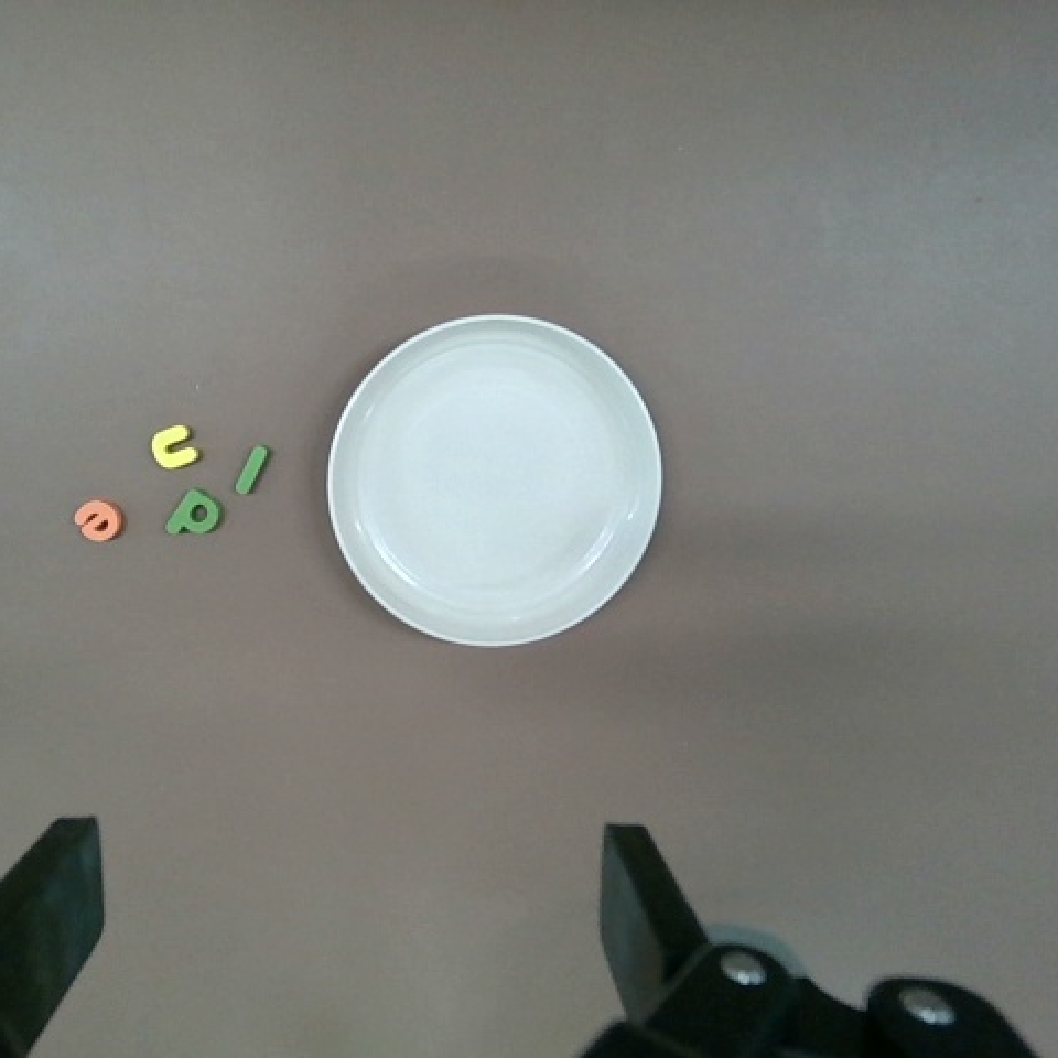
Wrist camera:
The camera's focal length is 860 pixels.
<question>is the beige plate over 50cm wide
Return a boolean.</question>
<answer>False</answer>
<question>What's the distance from my viewpoint to the beige plate? Give it in centimeters.</question>
<answer>52.6cm.</answer>
